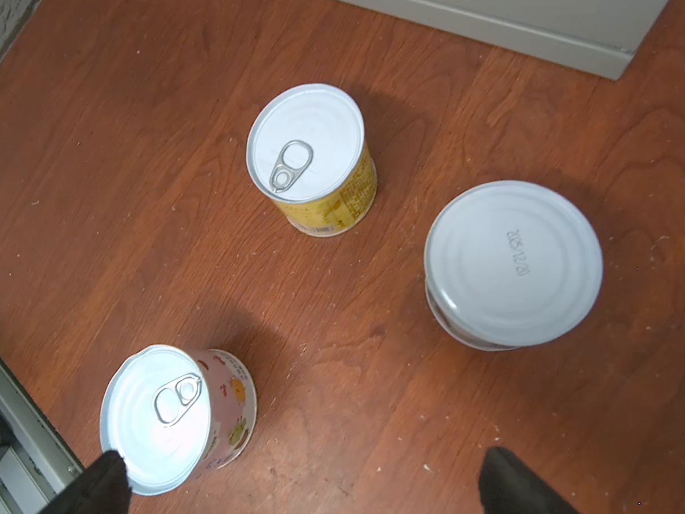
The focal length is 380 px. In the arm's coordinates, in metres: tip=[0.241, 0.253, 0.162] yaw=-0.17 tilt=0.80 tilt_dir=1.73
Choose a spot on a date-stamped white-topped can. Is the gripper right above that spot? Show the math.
Date-stamped white-topped can: pixel (513, 263)
Going straight down, the gripper lands at: (376, 408)
Error right in the picture ~ 0.076 m
Error up in the picture ~ 0.067 m
Picture right, in the arm's axes = (cos(yaw), sin(yaw)) = (cos(-0.17), sin(-0.17)) = (0.986, -0.169)
Picture up, in the arm's axes = (-sin(yaw), cos(yaw)) = (0.169, 0.986)
Move = error right * picture right + error up * picture up = 0.076 * (0.986, -0.169) + 0.067 * (0.169, 0.986) = (0.086, 0.053) m
New position = tip + move = (0.241, 0.253) + (0.086, 0.053) = (0.327, 0.306) m
Length of the move = sqrt(0.086**2 + 0.053**2) = 0.101 m
Lined up (within 0.02 m)? 0.101 >= 0.02, so no
